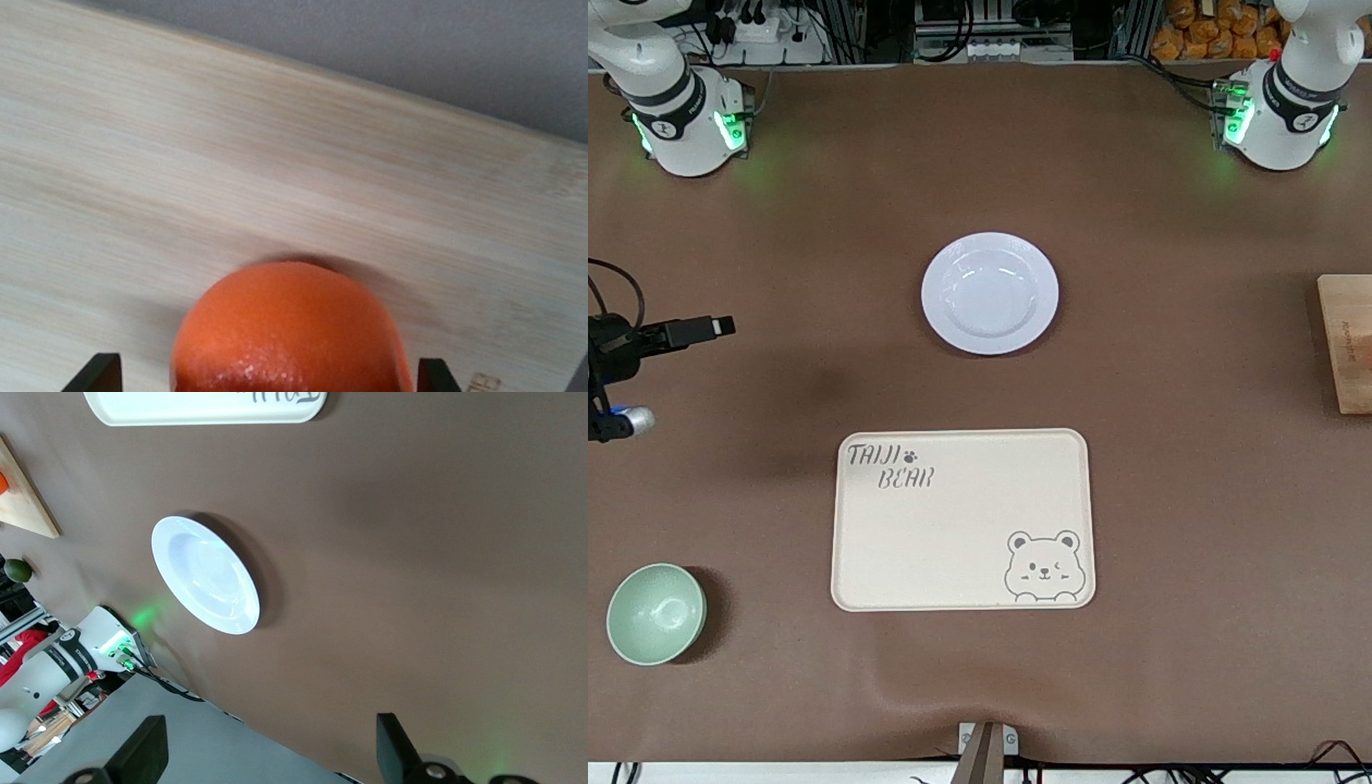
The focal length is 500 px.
vertical gripper-frame offset to the orange at column 291, row 377 (mm)? up by 18 millimeters
what's the side-to-side gap from the fingers to the orange at column 291, row 377
Measure in mm. right by 8 millimeters
